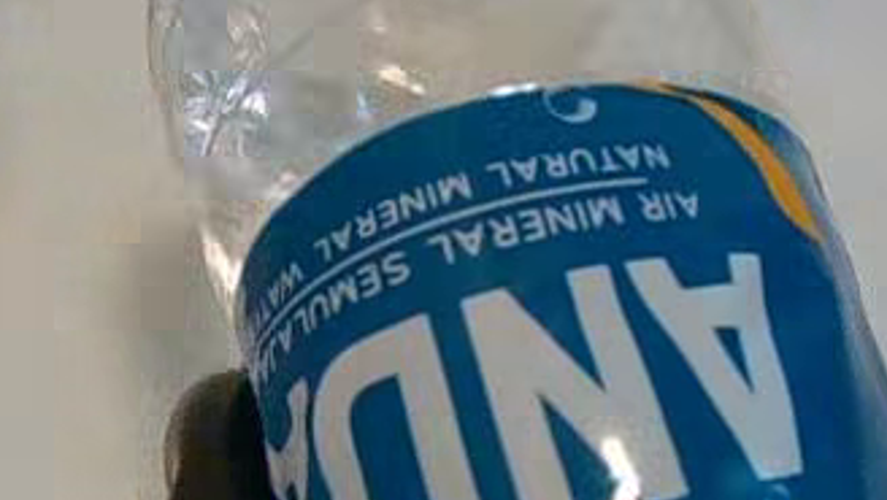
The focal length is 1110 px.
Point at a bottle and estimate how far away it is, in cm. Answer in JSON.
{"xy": [598, 479], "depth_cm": 6.5}
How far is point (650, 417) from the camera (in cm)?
6.6
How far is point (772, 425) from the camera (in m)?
0.068
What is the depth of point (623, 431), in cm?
6.6
